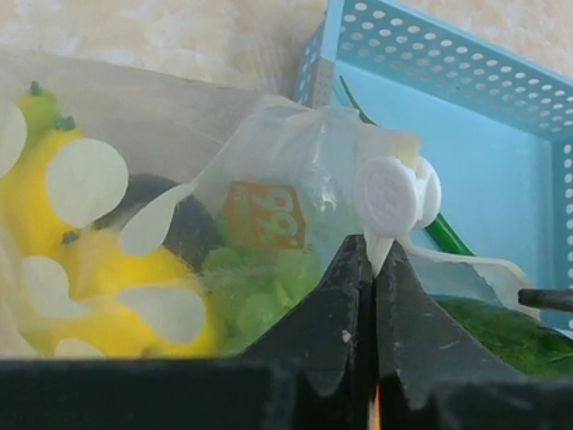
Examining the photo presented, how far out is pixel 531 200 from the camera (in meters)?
0.534

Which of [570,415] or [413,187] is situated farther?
[413,187]

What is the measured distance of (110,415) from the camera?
35 mm

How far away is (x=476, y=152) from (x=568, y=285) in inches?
5.53

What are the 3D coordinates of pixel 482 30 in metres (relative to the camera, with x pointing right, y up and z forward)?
(0.190, 0.179, 0.560)

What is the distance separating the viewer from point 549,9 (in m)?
0.609

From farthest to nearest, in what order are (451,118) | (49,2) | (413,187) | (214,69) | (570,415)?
(451,118)
(214,69)
(49,2)
(413,187)
(570,415)

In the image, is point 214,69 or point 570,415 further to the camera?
point 214,69

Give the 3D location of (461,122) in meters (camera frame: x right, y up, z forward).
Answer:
(0.155, 0.081, 0.521)

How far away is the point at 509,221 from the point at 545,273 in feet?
0.190

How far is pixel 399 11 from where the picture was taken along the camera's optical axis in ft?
1.369

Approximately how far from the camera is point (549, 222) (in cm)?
53.2

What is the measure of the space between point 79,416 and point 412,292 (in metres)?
0.078

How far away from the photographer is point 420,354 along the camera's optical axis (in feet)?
0.257

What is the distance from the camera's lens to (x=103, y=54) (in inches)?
16.25

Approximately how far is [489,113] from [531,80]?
6.4cm

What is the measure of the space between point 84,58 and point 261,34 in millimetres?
130

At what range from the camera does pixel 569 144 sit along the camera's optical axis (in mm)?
536

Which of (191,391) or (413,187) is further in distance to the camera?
(413,187)

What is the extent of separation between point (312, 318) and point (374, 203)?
0.122 ft

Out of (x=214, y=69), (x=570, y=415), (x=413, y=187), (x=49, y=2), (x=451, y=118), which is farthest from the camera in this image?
(x=451, y=118)

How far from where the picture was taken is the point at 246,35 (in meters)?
0.458

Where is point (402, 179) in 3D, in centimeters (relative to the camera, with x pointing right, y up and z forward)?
(2.4, 0.7, 12.1)
